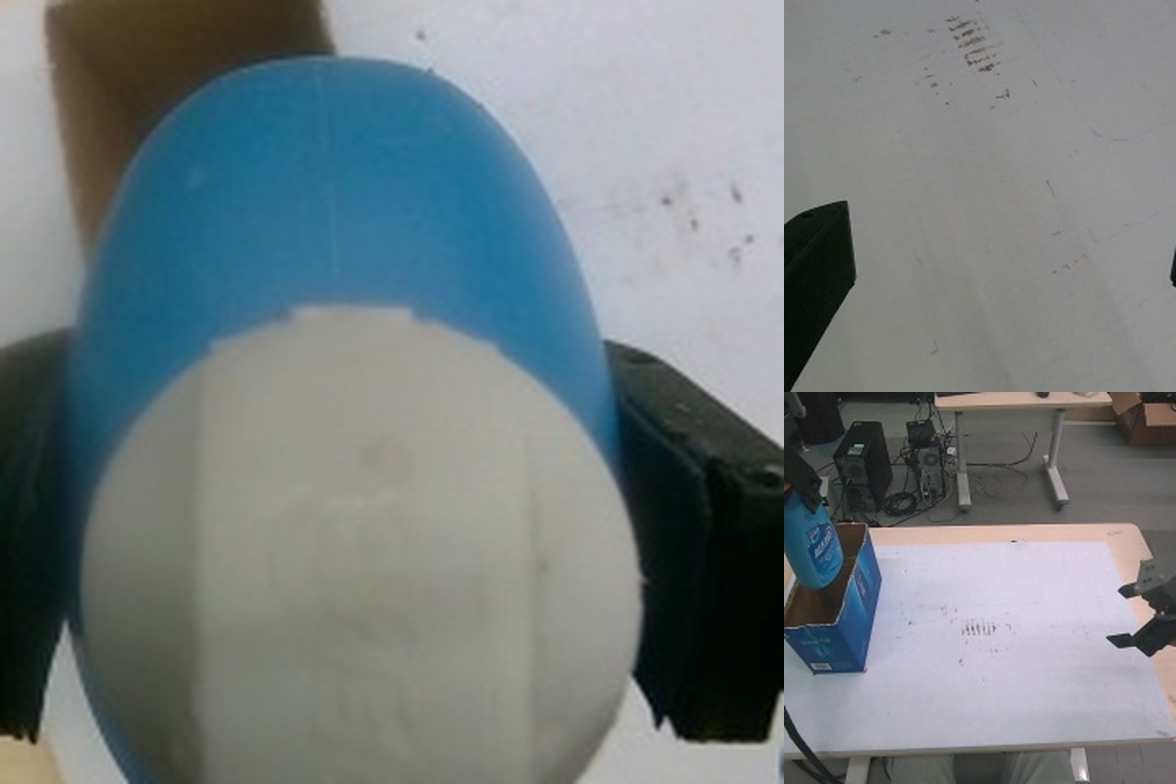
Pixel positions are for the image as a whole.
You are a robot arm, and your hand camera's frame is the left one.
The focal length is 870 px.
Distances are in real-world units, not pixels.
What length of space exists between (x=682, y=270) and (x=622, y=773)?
24.1 centimetres

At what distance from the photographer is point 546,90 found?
1.486 ft

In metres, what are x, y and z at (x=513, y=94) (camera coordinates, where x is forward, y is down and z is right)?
(0.453, -0.151, 0.060)

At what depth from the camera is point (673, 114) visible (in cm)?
45.3

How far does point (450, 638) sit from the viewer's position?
0.057 meters

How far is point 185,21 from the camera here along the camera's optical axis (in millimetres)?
326

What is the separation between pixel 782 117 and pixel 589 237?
10.6 cm

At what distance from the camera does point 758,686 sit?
88mm

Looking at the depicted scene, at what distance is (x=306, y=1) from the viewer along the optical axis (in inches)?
12.01

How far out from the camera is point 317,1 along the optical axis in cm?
29.4

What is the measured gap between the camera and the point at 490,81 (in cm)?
45.3

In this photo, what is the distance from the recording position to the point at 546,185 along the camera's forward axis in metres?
0.451

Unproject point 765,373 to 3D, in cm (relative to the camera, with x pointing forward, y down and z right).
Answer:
(44.8, -0.9, 17.3)

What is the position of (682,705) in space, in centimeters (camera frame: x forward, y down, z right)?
(8.9, 3.0, 2.7)
